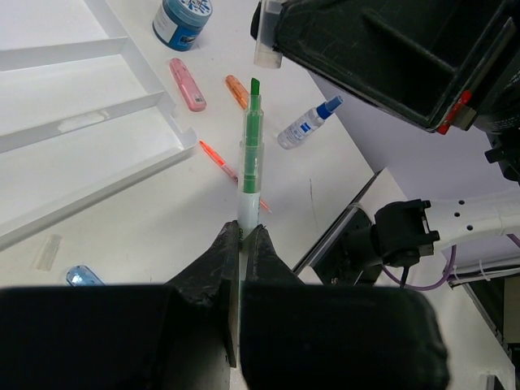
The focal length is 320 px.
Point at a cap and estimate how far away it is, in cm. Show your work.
Position in the image: (326, 110)
Edges: (318, 115), (342, 99)
Apparent size = sqrt((342 - 318)**2 + (115 - 99)**2) = 29 px
Real size ~ 4.1 cm
Depth = focal length * real size / apparent size = 320 * 4.1 / 29 = 45.2 cm
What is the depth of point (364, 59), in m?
0.121
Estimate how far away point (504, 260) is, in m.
0.672
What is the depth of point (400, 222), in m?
0.443
